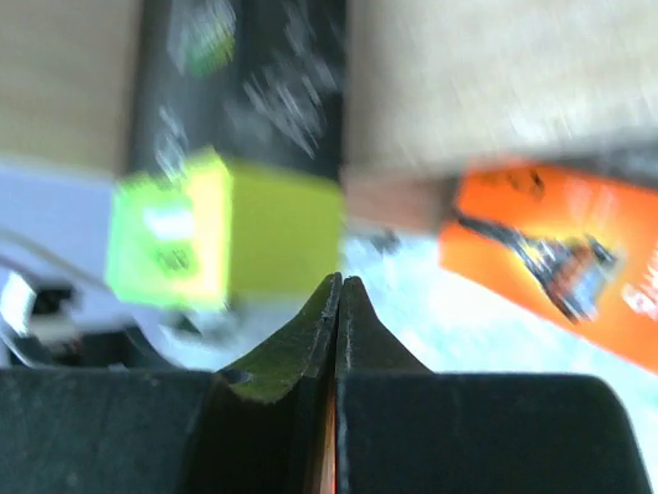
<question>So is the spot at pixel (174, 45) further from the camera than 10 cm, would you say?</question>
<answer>Yes</answer>
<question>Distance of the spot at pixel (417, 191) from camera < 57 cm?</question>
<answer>Yes</answer>
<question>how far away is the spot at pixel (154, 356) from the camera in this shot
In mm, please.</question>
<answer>Roughly 489 mm.</answer>
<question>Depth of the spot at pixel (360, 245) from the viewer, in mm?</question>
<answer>490 mm, roughly.</answer>
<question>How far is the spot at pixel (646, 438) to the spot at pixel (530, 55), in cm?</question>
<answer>Looks like 26.5 cm.</answer>
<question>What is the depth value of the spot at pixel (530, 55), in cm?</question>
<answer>14.0 cm from the camera.</answer>
